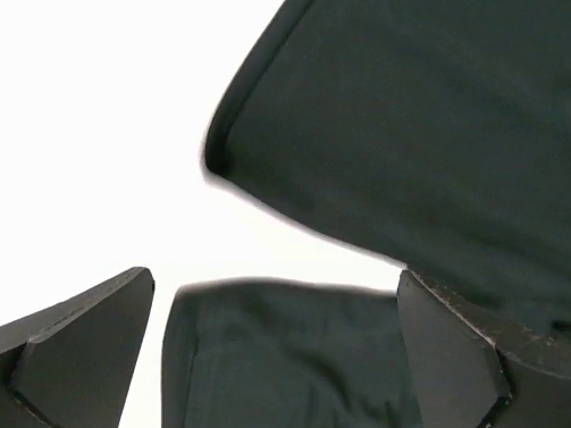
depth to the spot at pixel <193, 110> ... 24.0 centimetres
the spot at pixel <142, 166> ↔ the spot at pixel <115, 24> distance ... 7.3 centimetres
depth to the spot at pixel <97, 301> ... 11.1 centimetres
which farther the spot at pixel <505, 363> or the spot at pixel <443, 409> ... The spot at pixel <443, 409>
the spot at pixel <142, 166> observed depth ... 24.9 centimetres
